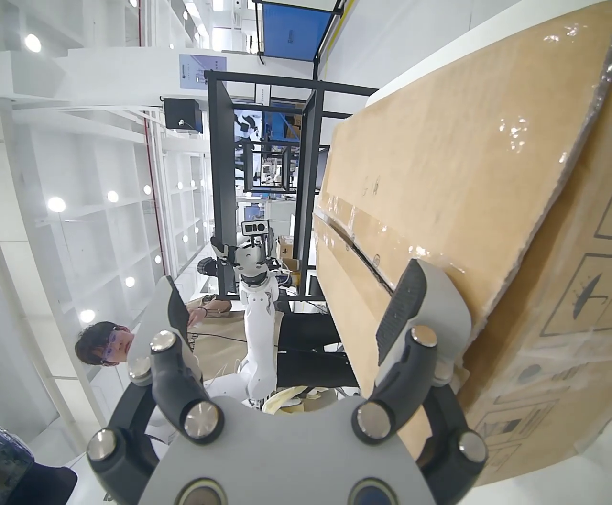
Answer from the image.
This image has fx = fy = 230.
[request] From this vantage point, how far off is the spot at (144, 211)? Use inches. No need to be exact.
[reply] around 190 in
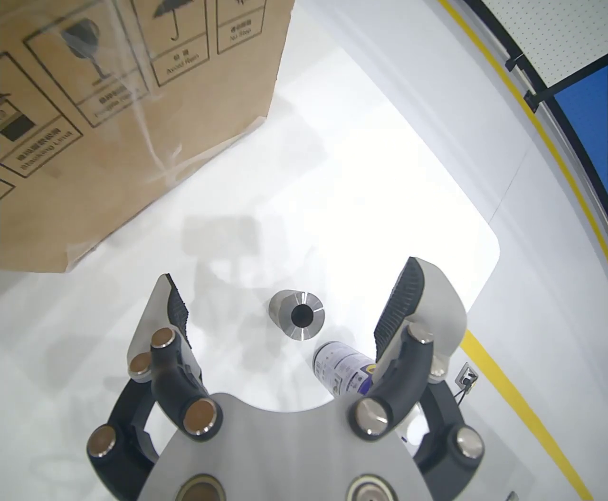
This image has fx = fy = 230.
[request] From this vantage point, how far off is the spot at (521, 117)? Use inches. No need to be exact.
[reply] around 55 in
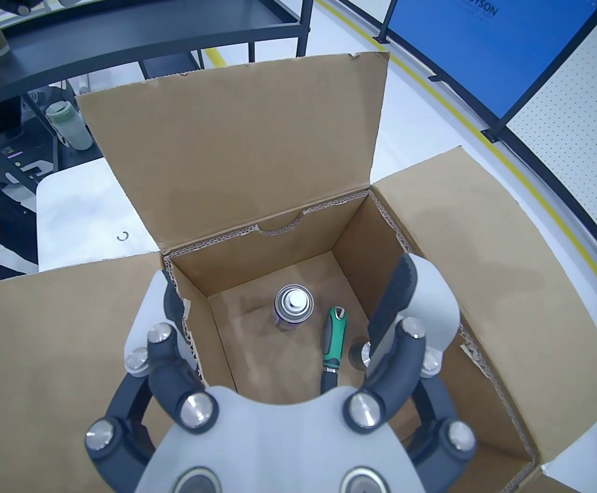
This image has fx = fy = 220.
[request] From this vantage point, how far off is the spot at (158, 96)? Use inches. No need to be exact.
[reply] around 5 in
